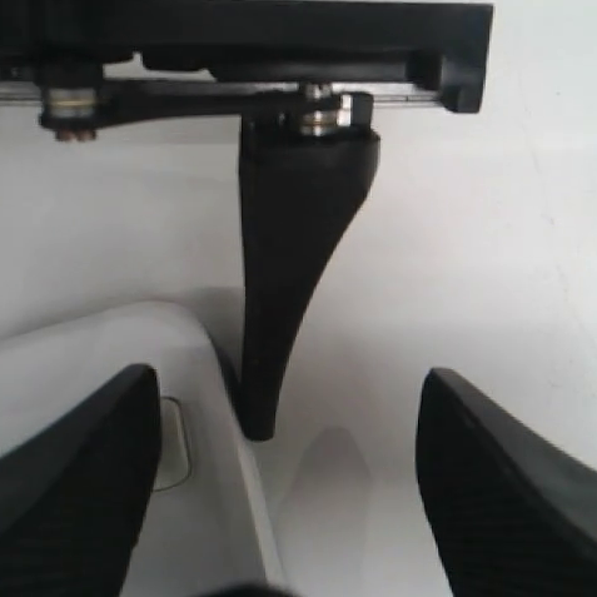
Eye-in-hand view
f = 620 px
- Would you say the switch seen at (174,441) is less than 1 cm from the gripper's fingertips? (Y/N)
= N
